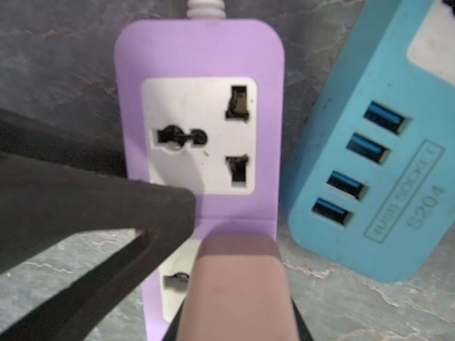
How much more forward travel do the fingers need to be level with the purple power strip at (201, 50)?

0.017 m

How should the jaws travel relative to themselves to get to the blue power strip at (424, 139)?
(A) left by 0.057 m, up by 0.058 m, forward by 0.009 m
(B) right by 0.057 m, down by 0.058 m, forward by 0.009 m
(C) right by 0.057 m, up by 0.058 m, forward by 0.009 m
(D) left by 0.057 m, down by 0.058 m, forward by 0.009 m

(C) right by 0.057 m, up by 0.058 m, forward by 0.009 m

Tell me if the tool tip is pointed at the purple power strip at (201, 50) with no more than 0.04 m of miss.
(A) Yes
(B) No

(B) No

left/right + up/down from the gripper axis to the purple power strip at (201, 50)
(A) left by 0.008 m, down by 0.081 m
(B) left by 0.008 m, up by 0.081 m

(B) left by 0.008 m, up by 0.081 m

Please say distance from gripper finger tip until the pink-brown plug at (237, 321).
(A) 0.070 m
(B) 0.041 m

(B) 0.041 m

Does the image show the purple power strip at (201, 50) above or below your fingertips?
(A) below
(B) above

(B) above

